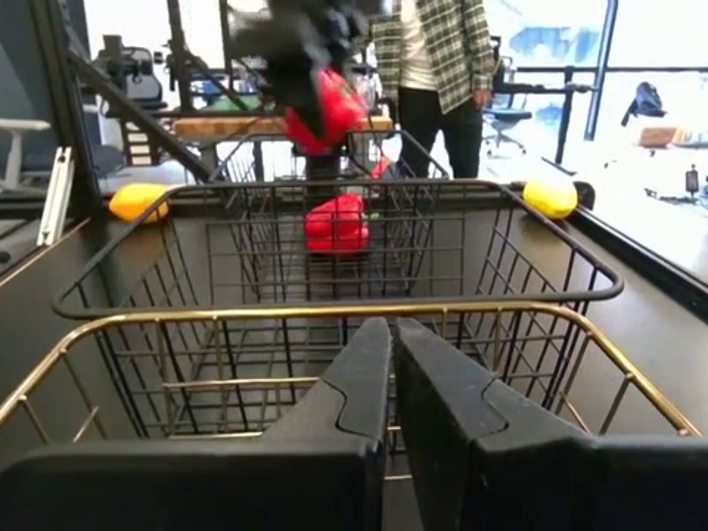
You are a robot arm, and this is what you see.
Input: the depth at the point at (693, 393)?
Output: 0.357 m
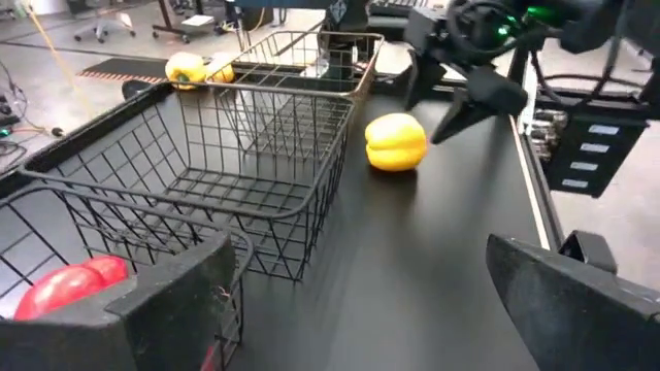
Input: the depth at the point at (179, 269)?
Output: 0.077 m
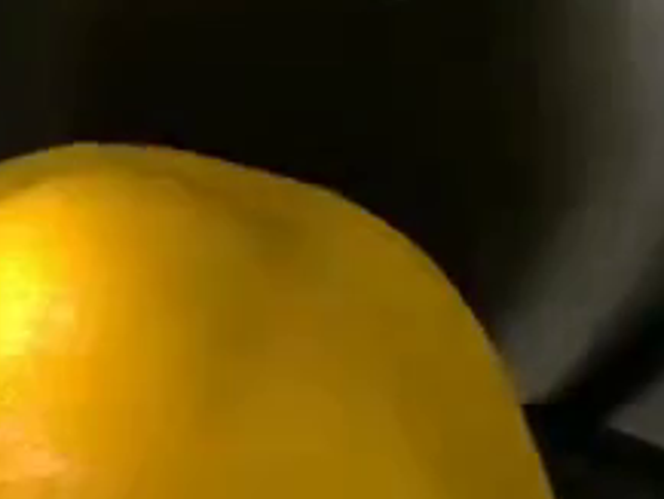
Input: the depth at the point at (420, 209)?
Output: 0.091 m
